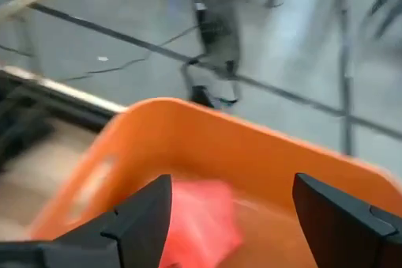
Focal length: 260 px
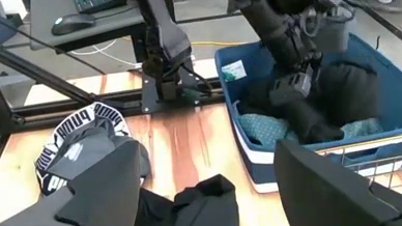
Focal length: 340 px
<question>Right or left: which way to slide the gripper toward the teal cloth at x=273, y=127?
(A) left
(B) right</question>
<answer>(B) right</answer>
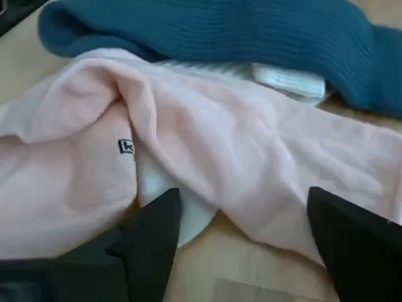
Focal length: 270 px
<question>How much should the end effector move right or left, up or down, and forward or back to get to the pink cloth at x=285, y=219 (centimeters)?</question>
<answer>1.5 cm right, 0.7 cm down, 0.4 cm back</answer>
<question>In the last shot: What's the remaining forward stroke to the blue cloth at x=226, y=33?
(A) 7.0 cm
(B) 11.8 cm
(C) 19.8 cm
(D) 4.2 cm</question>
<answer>(A) 7.0 cm</answer>
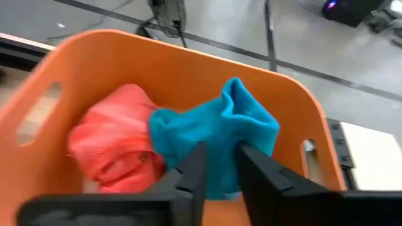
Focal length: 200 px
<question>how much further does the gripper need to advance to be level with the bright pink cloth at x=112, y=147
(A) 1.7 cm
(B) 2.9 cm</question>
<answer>(B) 2.9 cm</answer>
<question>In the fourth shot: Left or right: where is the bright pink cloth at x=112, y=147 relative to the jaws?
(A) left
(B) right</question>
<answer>(A) left</answer>
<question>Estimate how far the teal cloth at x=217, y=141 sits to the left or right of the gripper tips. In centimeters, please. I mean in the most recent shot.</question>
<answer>0.4 cm left</answer>
